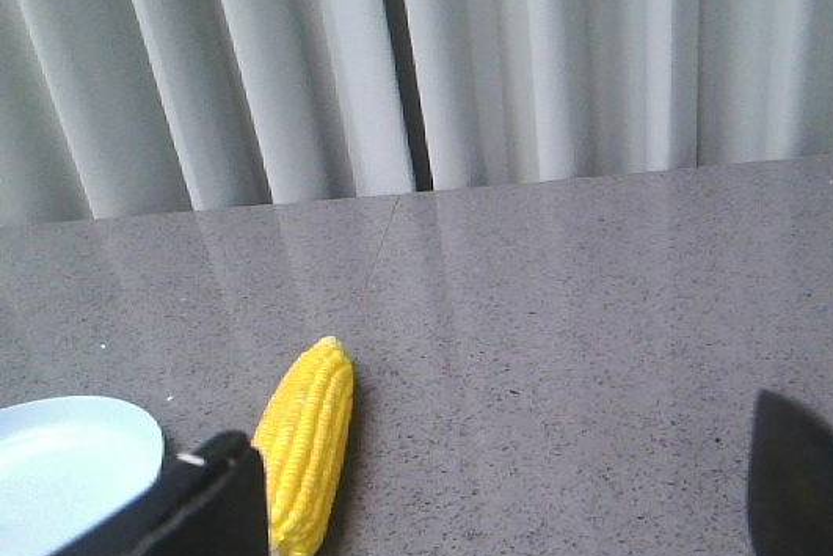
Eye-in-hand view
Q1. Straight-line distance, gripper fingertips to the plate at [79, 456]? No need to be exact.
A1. Approx. 44 centimeters

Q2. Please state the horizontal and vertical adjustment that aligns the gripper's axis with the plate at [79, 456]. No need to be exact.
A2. Left by 26 centimeters and down by 20 centimeters

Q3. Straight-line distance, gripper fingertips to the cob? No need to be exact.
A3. Approx. 30 centimeters

